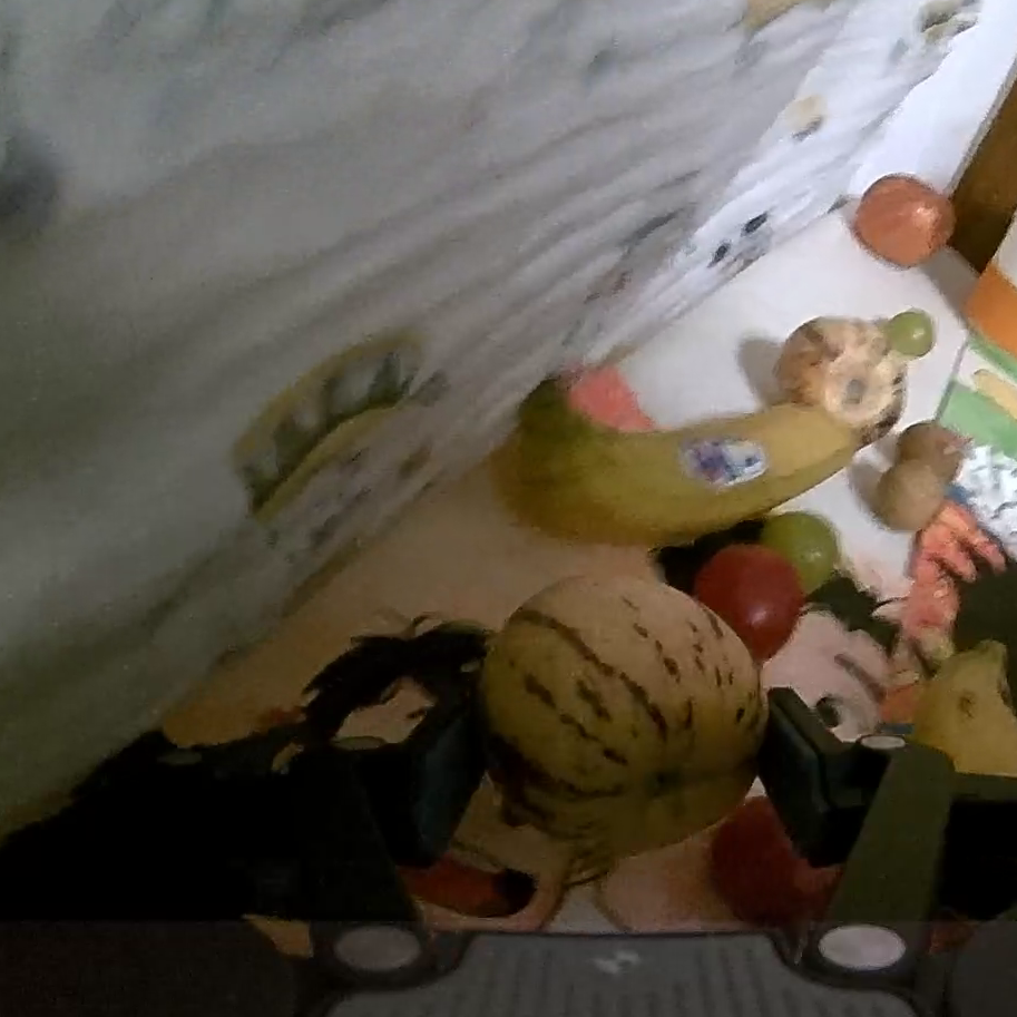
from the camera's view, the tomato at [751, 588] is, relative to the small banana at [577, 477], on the right.
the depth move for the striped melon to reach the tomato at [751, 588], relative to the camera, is farther
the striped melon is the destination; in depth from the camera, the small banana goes closer
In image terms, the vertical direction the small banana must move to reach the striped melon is down.
